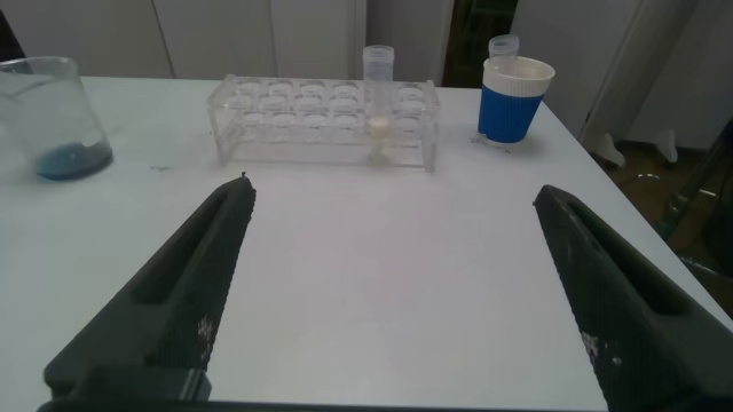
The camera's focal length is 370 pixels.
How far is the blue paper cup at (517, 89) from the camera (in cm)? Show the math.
Physical span: about 10.0 cm
Opposite edges: (511, 143), (521, 57)
Apparent span = sqrt((521 - 511)^2 + (143 - 57)^2) = 87 px
Depth = focal length * physical span / apparent span = 370 * 10.0 / 87 = 42.5 cm
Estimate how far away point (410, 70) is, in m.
1.24
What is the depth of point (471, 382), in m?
0.23
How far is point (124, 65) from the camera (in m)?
1.30
